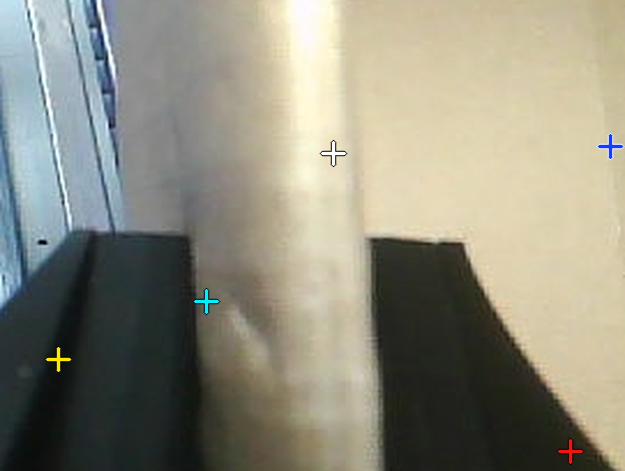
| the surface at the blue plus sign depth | 0.347 metres |
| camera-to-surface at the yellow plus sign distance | 0.093 metres |
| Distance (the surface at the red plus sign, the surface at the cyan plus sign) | 0.031 metres |
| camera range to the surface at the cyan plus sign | 0.098 metres |
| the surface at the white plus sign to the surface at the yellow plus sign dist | 0.027 metres |
